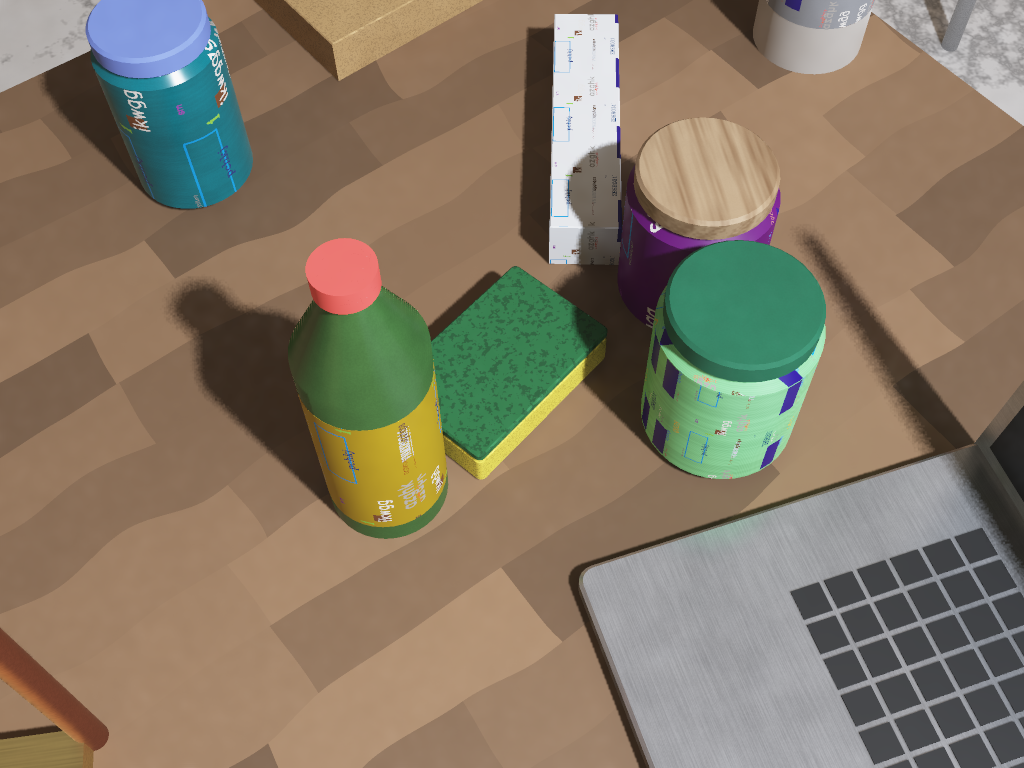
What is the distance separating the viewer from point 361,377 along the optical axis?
0.516 m

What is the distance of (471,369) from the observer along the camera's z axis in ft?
2.176

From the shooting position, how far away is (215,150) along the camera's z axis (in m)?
0.727

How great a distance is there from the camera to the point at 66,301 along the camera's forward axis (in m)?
0.728

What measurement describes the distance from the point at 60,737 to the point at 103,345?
0.239m

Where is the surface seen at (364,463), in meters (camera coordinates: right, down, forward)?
(-0.071, 0.038, 0.568)

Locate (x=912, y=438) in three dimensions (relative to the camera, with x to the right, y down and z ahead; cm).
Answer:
(22.6, 3.1, 67.0)

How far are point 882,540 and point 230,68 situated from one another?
53.8 cm

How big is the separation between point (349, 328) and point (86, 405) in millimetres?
259

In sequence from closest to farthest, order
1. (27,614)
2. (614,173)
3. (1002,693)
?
(1002,693) → (27,614) → (614,173)

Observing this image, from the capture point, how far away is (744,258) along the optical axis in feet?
1.955

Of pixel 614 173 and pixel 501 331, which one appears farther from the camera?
pixel 614 173

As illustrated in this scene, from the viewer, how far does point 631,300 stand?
702 millimetres

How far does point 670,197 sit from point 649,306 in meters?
0.083

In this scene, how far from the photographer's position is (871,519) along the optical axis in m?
0.631

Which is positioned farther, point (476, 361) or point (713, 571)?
point (476, 361)

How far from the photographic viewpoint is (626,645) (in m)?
0.596
